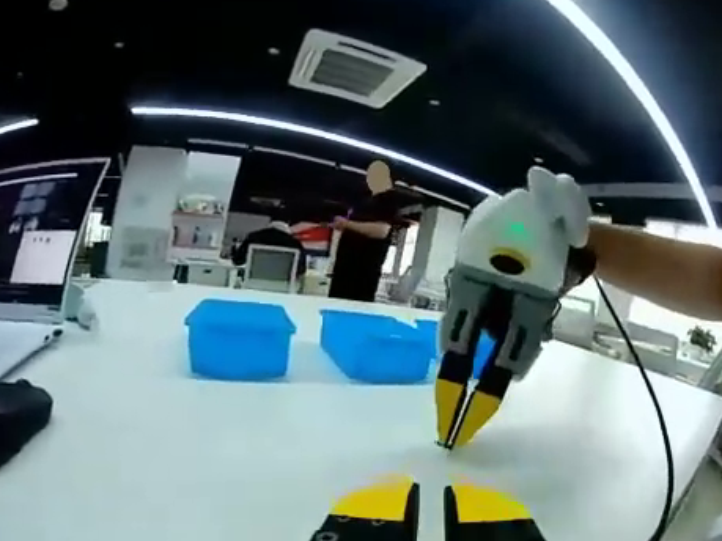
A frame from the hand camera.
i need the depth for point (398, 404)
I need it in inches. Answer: 11.9 inches
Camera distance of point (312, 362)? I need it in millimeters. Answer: 406 millimeters
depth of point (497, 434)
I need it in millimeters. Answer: 249 millimeters
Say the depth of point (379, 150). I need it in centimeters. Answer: 425.2 centimeters
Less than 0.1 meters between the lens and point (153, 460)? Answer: no
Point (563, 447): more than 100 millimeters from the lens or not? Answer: yes
